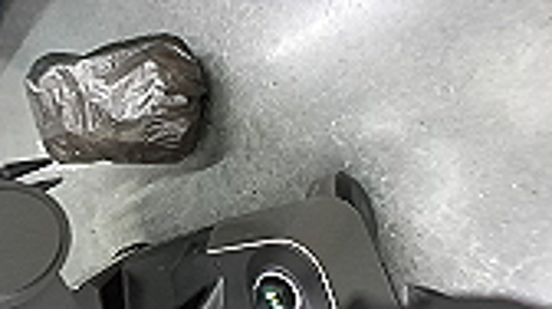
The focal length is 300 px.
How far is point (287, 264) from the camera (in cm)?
30.0
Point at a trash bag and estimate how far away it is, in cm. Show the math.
Position in the image: (116, 96)
Endpoints: (31, 98), (205, 98)
Span in the image = 205 − 31 = 174 px
Actual span ≈ 32.6 cm
Depth = focal length × actual span / span in the image = 300 × 32.6 / 174 = 56.2 cm
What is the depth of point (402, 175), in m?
0.499
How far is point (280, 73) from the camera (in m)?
0.581
